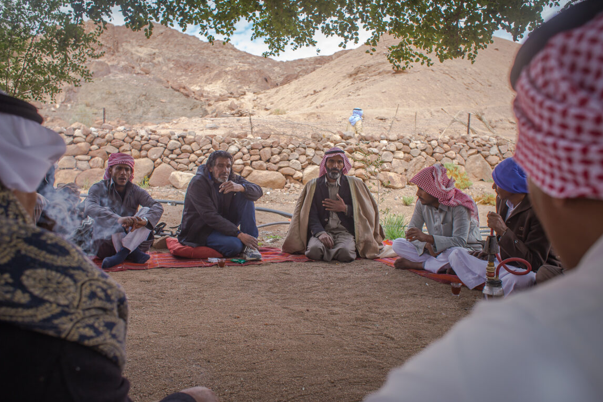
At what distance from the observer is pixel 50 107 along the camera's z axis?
89.3 ft

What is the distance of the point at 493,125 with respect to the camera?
73.0 ft

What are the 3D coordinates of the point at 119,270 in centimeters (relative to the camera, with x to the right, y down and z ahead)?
(-211, 81, 467)

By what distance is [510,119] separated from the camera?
23758mm

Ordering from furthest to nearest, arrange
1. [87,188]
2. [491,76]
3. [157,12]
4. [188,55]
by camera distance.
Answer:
1. [188,55]
2. [491,76]
3. [87,188]
4. [157,12]

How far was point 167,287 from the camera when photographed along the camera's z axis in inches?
159

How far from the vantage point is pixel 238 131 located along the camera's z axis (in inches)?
534

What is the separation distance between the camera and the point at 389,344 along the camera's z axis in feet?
8.89

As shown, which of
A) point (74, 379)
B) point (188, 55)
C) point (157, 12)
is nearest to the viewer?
point (74, 379)

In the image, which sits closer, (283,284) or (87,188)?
(283,284)

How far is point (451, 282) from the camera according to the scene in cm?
429

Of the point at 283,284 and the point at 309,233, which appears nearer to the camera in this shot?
the point at 283,284

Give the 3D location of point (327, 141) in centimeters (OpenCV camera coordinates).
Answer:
(85, -197, 1330)

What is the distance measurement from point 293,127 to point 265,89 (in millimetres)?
20211

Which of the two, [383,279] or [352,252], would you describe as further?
[352,252]

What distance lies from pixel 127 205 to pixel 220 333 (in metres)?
2.89

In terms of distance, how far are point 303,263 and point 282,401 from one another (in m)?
3.25

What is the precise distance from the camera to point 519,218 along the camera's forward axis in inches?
138

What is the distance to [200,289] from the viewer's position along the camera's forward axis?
3986mm

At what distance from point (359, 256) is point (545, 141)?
16.7 ft

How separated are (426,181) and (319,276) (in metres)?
1.63

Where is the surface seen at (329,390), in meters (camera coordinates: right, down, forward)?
(0.15, 1.01, 2.13)

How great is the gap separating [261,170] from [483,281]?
343 inches
